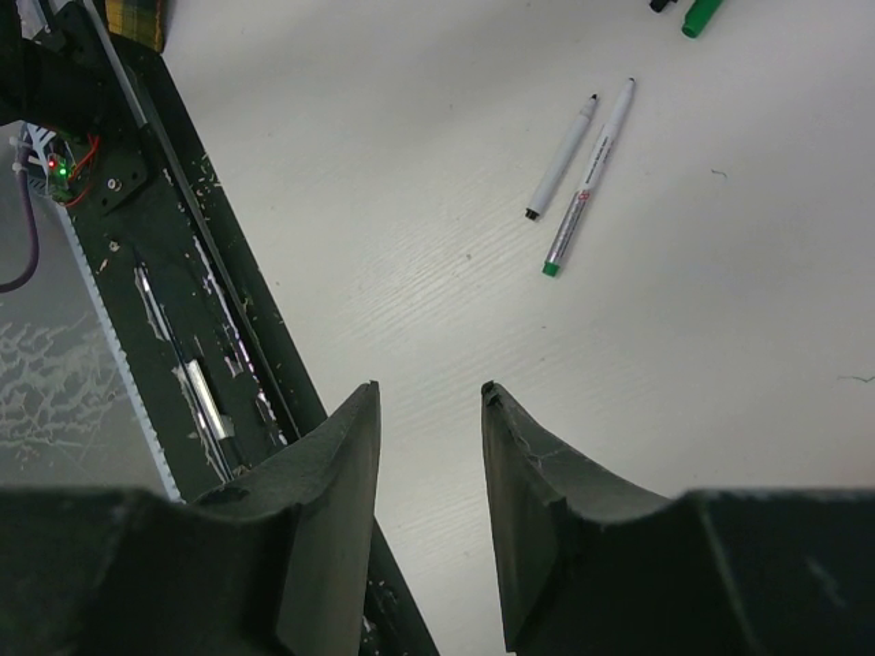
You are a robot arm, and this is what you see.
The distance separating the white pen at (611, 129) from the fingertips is 0.253 meters.
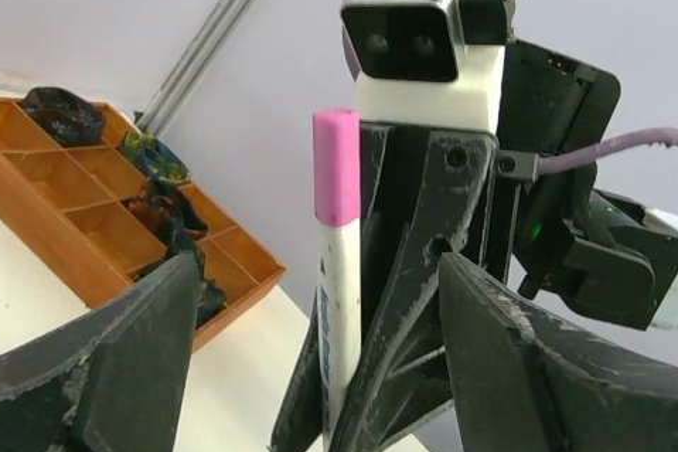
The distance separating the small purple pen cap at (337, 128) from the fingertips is 0.038 meters.
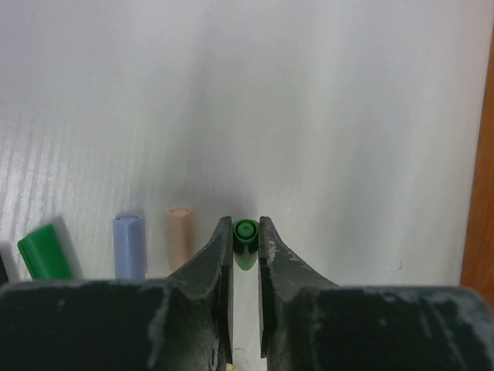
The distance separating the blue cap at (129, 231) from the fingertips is 0.054 meters.
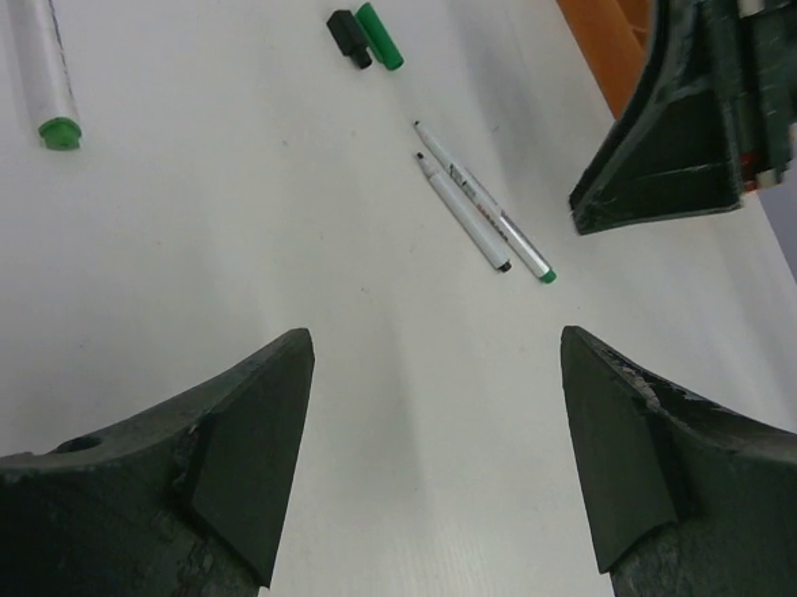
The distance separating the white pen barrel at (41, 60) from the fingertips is 0.179 meters.
